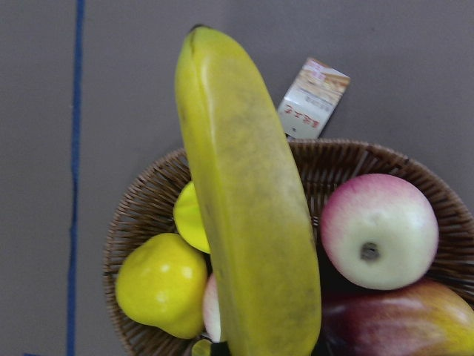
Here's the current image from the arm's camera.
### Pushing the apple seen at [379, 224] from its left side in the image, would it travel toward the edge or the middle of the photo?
The edge.

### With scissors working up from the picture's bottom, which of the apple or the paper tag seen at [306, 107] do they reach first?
The apple.

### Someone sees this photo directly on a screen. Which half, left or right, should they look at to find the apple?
Right.

